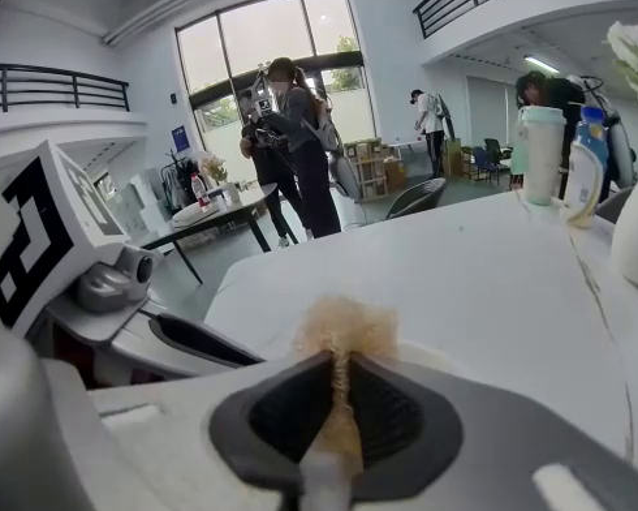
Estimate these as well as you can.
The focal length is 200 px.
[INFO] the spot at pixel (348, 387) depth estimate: 10 cm
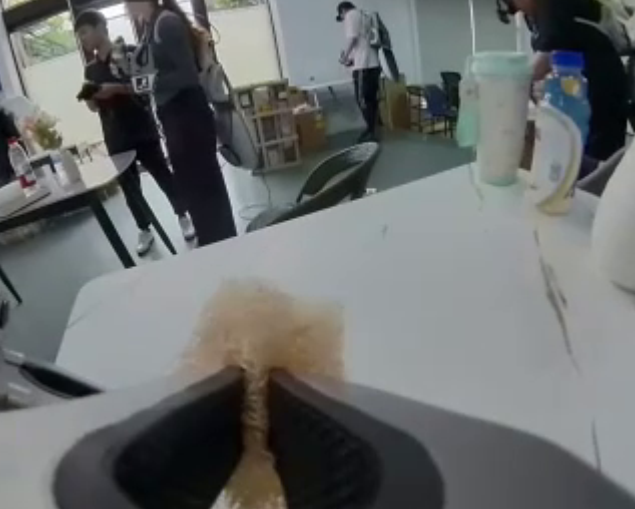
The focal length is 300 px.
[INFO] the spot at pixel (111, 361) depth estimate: 22 cm
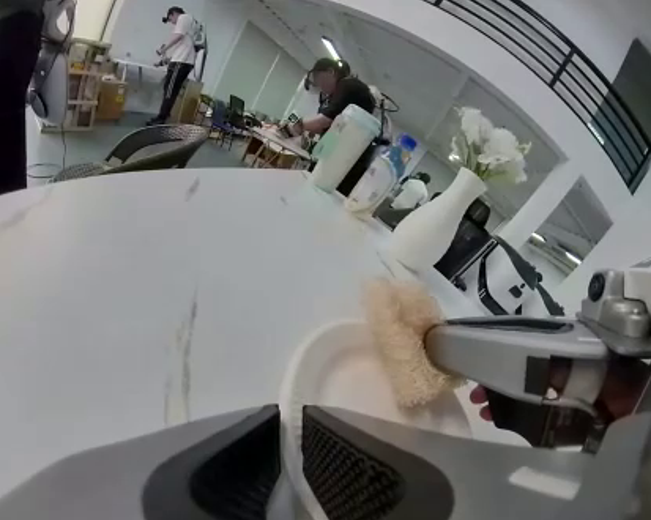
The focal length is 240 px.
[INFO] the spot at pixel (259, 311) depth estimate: 15 cm
